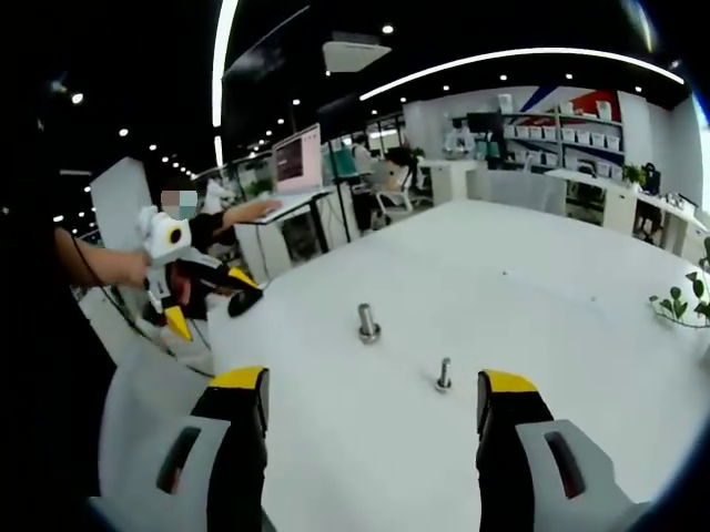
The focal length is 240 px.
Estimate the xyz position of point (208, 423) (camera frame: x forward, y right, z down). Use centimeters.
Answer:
(7.6, -7.4, 7.2)

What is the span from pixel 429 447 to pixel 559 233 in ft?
2.533

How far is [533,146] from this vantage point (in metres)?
3.014

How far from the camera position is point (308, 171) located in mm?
772

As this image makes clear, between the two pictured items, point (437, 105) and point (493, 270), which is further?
point (437, 105)

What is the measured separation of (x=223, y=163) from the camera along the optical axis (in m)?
3.904

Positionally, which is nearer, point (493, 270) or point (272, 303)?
point (493, 270)

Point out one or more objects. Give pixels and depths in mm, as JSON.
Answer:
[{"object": "thinner small bolt", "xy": [444, 374], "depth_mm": 243}, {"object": "large bolt", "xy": [367, 323], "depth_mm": 351}]

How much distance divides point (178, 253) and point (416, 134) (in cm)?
503.6

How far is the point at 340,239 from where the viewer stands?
234.5 cm

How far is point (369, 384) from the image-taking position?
29.5 cm

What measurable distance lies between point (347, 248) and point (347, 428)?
1.842 ft

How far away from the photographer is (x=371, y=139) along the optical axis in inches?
186.22

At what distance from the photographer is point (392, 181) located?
225.6 centimetres

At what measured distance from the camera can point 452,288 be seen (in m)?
0.455

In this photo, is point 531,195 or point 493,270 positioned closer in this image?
point 493,270

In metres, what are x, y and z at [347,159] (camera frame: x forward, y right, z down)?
(1.761, -0.126, -0.916)

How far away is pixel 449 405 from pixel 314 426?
0.554 feet
